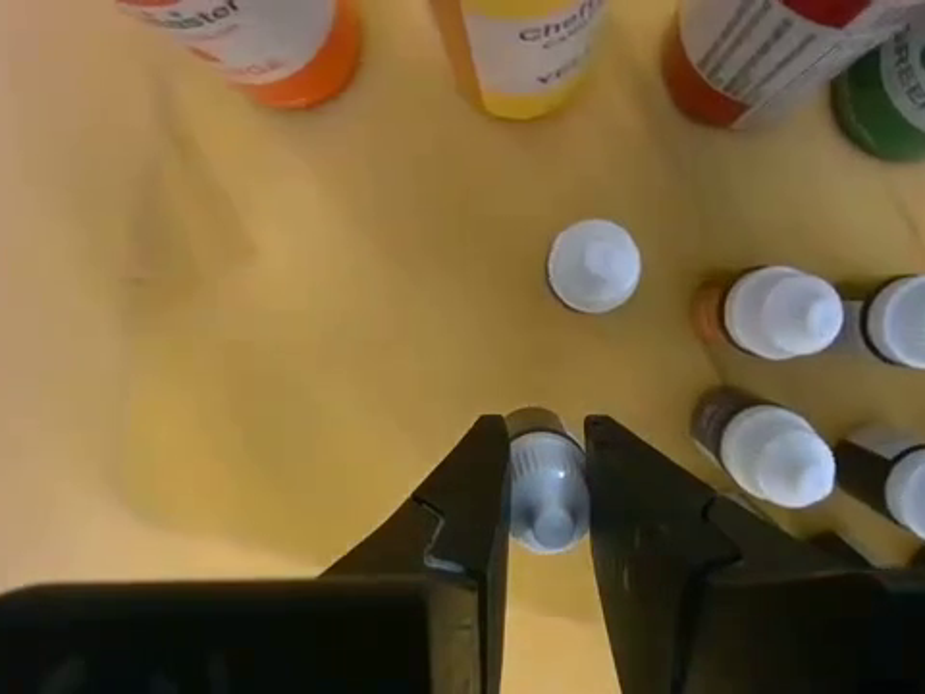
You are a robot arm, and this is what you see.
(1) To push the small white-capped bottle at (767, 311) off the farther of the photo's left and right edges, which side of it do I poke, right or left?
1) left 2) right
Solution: 2)
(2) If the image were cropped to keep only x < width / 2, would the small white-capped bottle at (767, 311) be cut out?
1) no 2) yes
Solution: 2)
